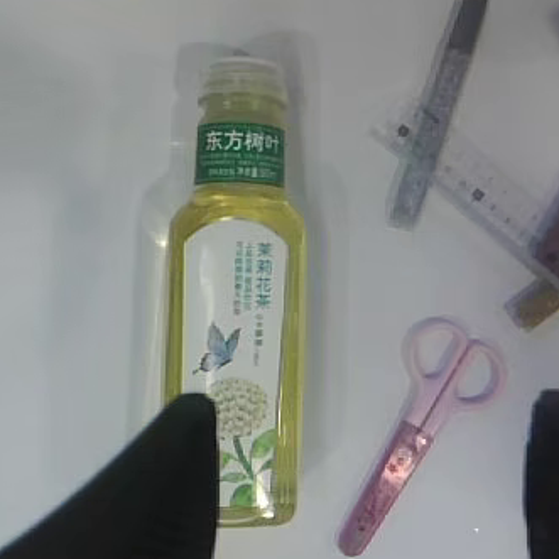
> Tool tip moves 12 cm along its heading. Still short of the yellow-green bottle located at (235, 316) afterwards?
yes
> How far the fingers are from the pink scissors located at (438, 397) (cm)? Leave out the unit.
30.6
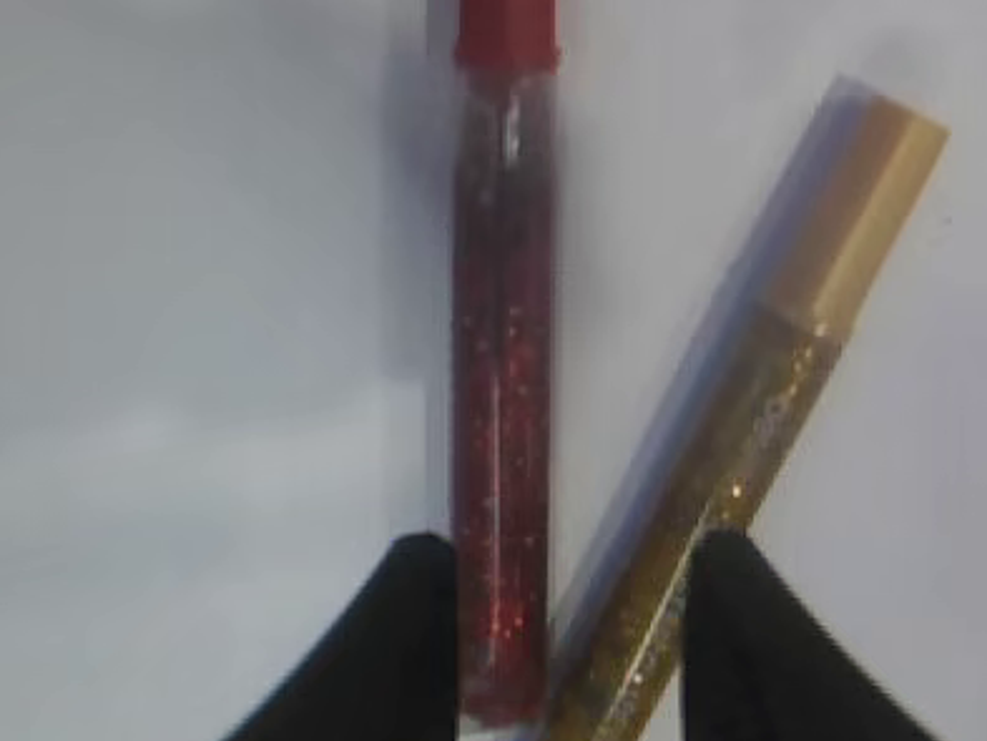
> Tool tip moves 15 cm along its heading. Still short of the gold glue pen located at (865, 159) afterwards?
no
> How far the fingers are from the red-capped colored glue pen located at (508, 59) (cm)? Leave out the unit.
7.4
